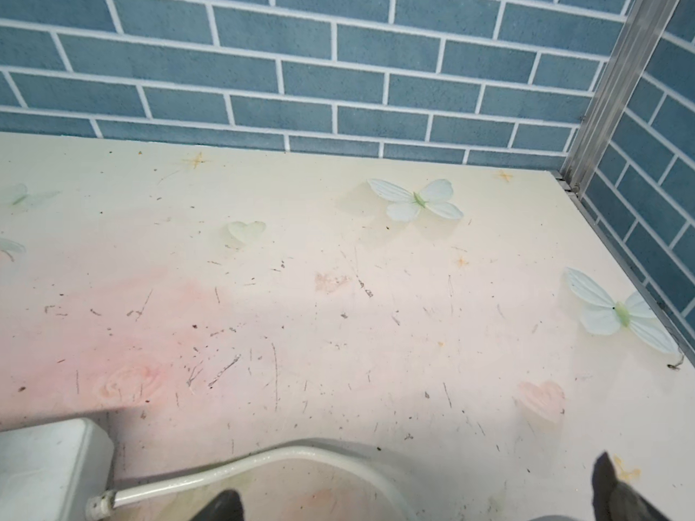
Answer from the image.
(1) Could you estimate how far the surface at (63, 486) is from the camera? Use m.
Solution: The surface at (63, 486) sits about 0.186 meters away.
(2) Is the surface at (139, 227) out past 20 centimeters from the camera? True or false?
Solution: true
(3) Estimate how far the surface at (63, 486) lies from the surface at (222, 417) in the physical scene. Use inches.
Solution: approx 3.0 inches
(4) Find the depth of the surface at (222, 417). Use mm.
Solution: That's 241 millimeters.
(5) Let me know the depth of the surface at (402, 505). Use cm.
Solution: Its depth is about 19.8 centimeters.
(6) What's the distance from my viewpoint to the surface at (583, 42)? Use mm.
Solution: Looks like 438 millimeters.
